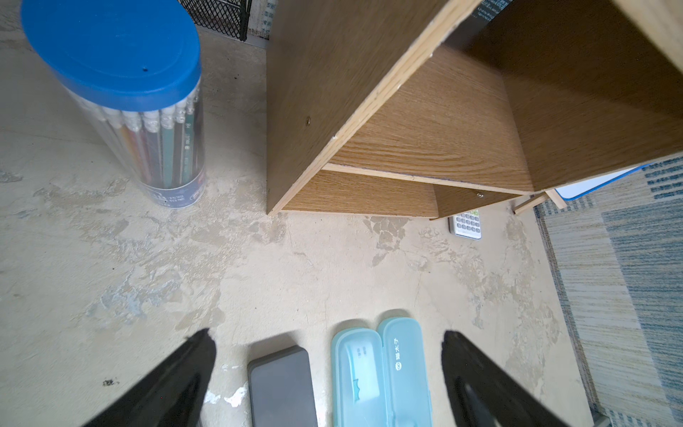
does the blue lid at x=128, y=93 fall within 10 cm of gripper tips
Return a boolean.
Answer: false
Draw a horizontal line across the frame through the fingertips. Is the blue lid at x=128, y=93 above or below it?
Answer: above
